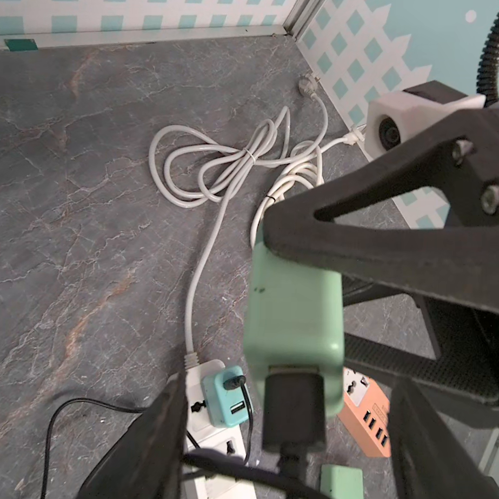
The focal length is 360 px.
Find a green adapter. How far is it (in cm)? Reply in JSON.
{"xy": [294, 299], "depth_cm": 9.8}
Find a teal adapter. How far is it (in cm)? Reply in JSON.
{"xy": [223, 385], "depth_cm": 30.6}
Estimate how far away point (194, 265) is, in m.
0.41
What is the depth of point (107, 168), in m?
0.40
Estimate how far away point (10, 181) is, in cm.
34.7
